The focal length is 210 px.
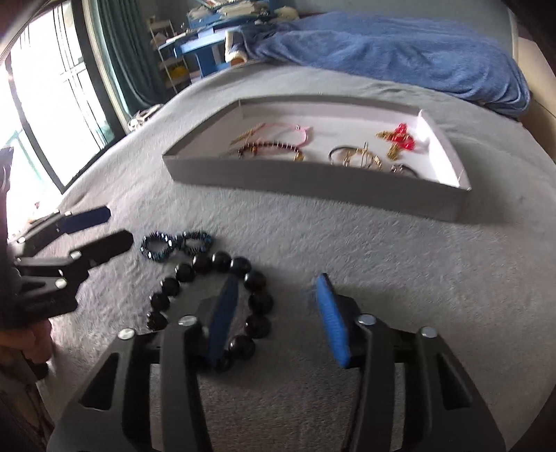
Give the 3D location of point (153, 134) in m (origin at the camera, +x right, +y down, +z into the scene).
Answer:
(-0.256, -0.195, 0.364)

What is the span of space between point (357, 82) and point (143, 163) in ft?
1.802

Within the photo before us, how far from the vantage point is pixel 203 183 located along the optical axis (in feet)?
0.683

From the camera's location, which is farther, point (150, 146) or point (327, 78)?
point (327, 78)

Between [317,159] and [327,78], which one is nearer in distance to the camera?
[317,159]

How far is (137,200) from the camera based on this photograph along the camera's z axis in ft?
0.724

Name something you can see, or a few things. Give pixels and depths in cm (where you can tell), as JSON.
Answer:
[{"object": "grey shallow box", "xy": [312, 187], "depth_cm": 16.6}, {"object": "black bead bracelet", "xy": [222, 264]}, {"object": "window", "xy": [52, 104]}, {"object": "blue beaded bracelet", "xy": [177, 243]}]

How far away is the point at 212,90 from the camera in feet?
1.715

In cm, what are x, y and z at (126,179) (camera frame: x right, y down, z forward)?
(-22.9, -7.5, 26.6)

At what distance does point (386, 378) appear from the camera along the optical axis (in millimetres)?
45

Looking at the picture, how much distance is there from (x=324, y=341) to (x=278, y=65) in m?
0.993

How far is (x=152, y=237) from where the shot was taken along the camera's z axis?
6.79 inches

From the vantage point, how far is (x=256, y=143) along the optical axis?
9.12 inches

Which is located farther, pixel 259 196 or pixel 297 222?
pixel 259 196

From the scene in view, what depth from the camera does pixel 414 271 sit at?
120 mm

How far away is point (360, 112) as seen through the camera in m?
0.259

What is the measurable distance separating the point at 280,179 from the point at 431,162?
178 millimetres

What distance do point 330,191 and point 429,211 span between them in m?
0.085
